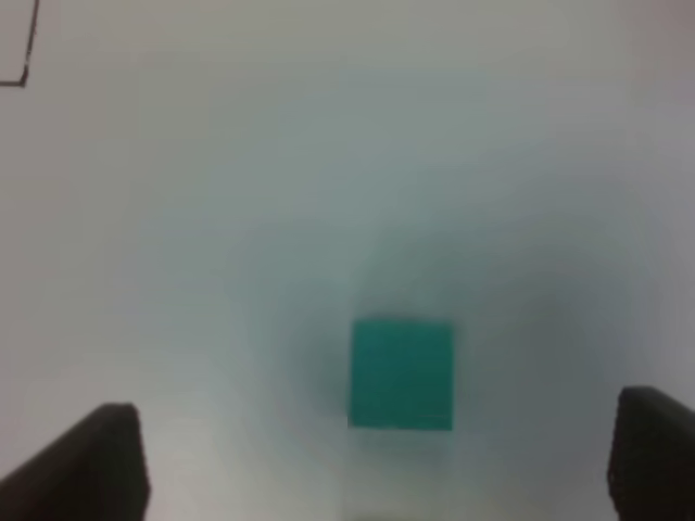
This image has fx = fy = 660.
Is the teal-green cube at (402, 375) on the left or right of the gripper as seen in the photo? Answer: Right
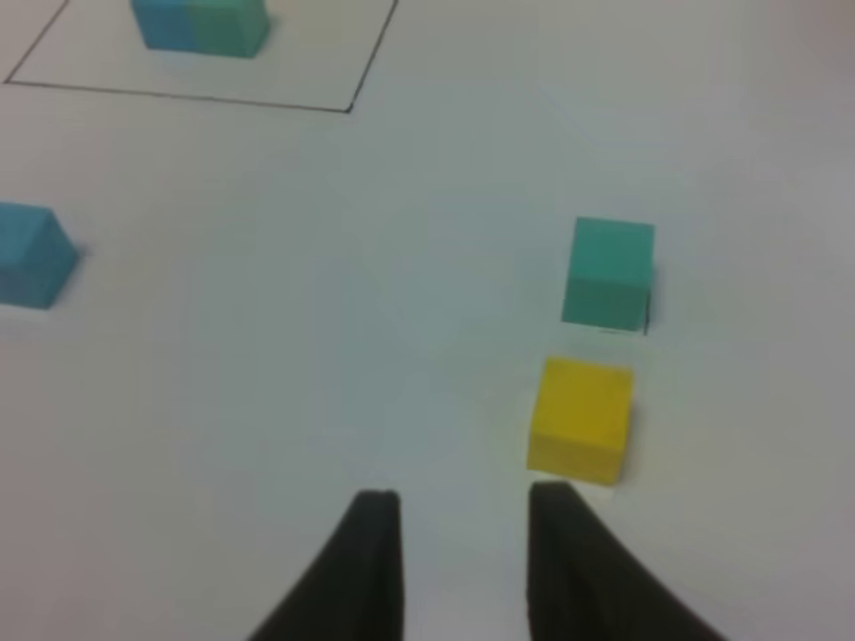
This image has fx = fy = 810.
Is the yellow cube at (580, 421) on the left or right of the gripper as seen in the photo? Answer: Right
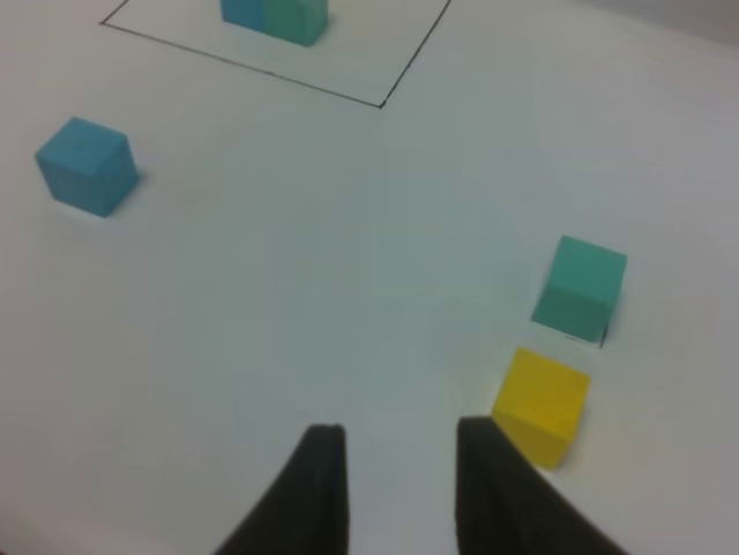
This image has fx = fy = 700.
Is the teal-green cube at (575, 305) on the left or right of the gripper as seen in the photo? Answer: Right
